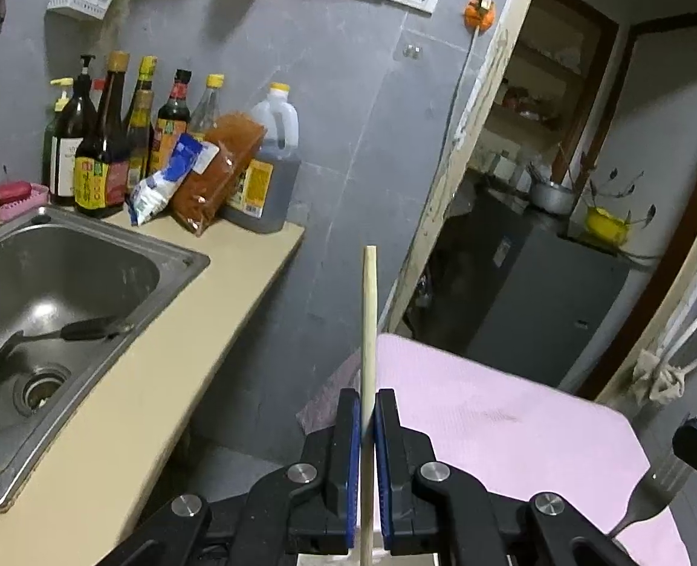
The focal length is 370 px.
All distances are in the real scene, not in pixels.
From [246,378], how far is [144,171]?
0.546 metres

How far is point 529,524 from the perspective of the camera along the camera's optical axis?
57 millimetres

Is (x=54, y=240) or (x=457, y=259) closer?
(x=54, y=240)

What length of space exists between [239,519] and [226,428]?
104.5cm

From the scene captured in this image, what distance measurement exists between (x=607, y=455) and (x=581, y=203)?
1292 millimetres

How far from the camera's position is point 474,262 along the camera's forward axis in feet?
4.453

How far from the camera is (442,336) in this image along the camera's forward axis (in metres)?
1.481

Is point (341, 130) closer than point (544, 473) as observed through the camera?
No

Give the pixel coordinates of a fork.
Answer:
(651, 491)

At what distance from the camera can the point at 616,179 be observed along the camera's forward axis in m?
1.276

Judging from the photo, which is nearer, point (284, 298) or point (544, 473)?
point (544, 473)

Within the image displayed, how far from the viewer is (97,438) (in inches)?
8.58

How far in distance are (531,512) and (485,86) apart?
686mm

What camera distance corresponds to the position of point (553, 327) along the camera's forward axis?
1166 mm

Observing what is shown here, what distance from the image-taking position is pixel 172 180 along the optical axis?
1.746 feet

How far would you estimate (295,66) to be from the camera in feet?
1.900

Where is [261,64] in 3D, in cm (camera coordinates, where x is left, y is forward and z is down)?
(16.1, 58.0, -39.8)

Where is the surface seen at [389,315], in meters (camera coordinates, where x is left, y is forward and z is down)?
(-0.086, 0.787, 0.069)
